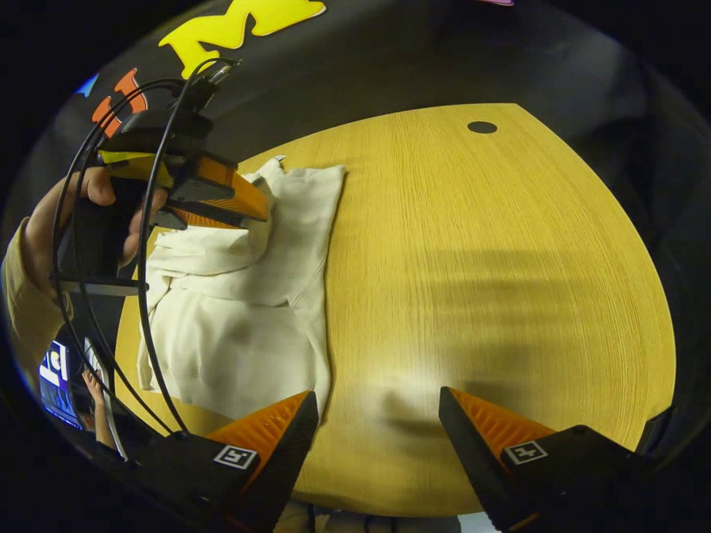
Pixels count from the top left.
Is pixel (282, 290) less than 60 cm away from where the picture was taken?
Yes

Pixel (381, 93) to pixel (498, 431), how far?
63.6 cm

what is distance of pixel (464, 275) to the camera
23.9 cm

